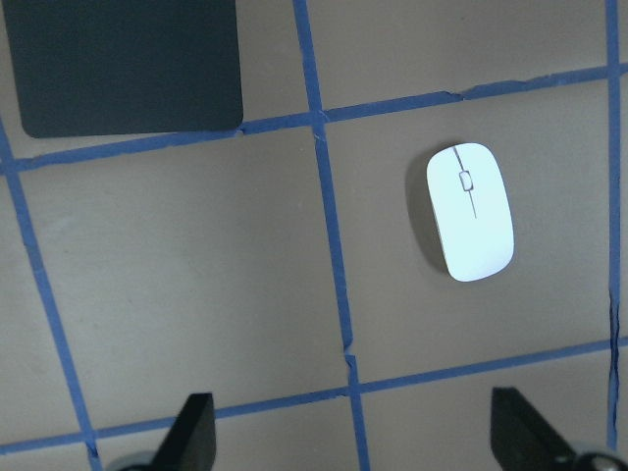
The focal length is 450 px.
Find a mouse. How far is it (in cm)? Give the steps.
Pixel: (465, 182)
Edges: (456, 144), (487, 276)
Span in the image = sqrt((487 - 456)^2 + (276 - 144)^2) = 136 px
Physical span: about 11.2 cm
Depth = focal length * physical span / span in the image = 450 * 11.2 / 136 = 37.1 cm
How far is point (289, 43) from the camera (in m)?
0.341
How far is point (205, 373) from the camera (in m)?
0.396
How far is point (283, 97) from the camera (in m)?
0.349
